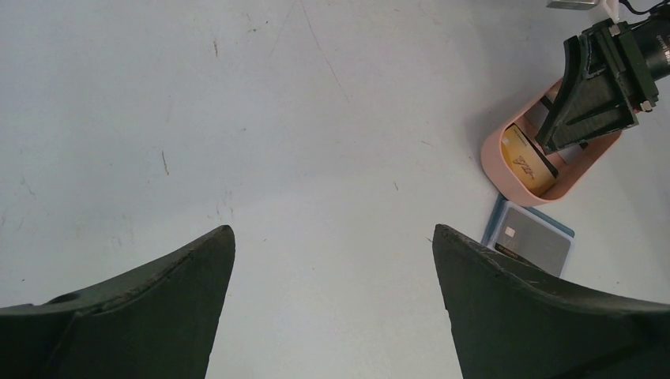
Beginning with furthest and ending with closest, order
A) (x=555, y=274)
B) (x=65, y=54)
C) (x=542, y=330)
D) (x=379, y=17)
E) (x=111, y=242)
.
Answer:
(x=379, y=17)
(x=555, y=274)
(x=65, y=54)
(x=111, y=242)
(x=542, y=330)

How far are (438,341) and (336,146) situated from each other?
0.23m

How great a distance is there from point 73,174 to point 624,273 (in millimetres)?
620

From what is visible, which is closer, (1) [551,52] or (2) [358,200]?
(2) [358,200]

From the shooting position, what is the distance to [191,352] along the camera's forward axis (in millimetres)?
104

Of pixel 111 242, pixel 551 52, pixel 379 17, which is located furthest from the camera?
pixel 551 52

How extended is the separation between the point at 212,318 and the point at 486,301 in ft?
0.30

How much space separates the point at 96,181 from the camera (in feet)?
1.04

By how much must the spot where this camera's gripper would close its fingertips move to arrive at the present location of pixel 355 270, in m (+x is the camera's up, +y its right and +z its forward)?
(-0.064, 0.020, 0.199)

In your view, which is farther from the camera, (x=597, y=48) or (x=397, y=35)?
(x=397, y=35)

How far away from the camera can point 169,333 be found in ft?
0.30

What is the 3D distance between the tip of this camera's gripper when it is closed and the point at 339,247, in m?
0.20

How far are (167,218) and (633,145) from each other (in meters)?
0.59

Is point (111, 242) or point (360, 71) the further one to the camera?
point (360, 71)

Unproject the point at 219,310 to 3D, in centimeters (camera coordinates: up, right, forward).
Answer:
(-4.6, -4.5, 12.9)

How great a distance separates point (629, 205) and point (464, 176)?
0.779 feet

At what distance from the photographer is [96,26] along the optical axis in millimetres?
350

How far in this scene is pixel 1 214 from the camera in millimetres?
295

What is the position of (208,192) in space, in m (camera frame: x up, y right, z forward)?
(-0.001, -0.126, 0.335)

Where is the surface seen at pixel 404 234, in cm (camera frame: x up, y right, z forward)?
(-4.8, 7.3, 36.7)

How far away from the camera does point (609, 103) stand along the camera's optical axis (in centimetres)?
33.2

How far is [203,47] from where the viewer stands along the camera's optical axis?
368 mm

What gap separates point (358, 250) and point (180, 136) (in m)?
0.21

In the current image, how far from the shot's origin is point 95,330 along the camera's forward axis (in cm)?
6.3

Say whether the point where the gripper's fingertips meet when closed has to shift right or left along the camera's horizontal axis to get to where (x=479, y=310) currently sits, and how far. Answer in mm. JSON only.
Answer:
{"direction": "right", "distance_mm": 44}

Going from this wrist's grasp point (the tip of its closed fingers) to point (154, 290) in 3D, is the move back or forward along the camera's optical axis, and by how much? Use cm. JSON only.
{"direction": "back", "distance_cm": 6.6}

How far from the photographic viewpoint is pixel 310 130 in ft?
1.22
